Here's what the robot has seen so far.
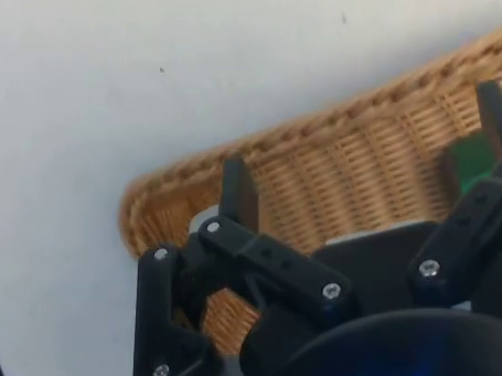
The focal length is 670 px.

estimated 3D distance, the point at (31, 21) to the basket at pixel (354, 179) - 217 mm
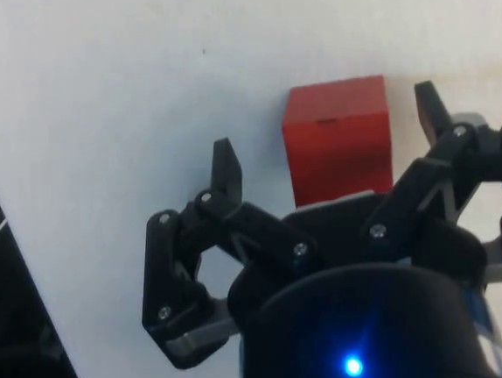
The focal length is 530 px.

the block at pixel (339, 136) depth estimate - 246 mm
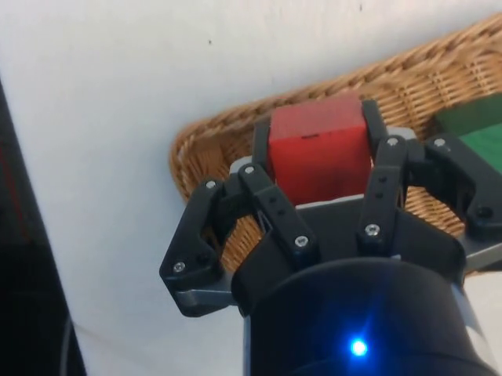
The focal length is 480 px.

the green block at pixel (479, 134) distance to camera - 316 mm
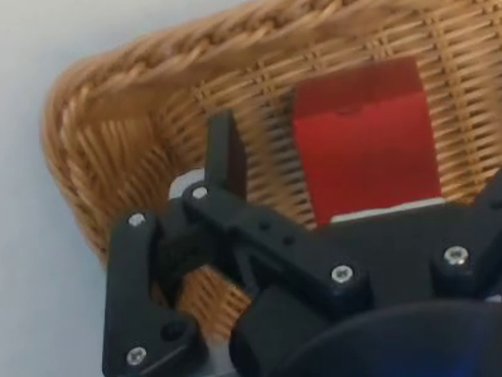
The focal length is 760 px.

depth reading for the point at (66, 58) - 341 mm
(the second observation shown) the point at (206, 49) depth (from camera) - 286 mm
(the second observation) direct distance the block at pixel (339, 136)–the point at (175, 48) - 105 mm
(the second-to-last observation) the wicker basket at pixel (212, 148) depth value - 377 mm
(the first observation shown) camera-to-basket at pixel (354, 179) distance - 423 mm
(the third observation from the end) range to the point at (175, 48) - 289 mm
